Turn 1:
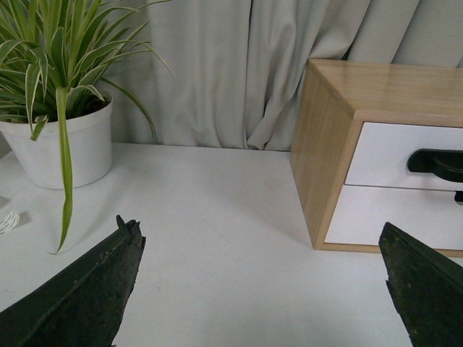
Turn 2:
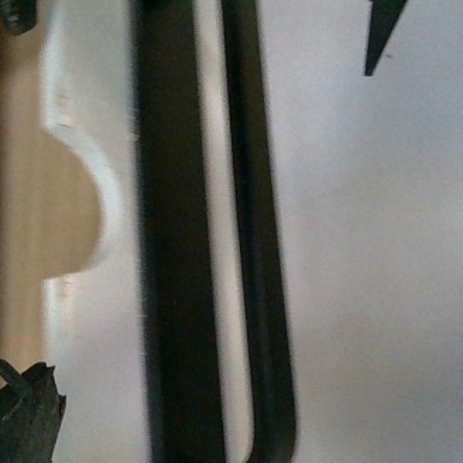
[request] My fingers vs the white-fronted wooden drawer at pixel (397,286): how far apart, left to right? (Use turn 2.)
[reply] right 84 mm
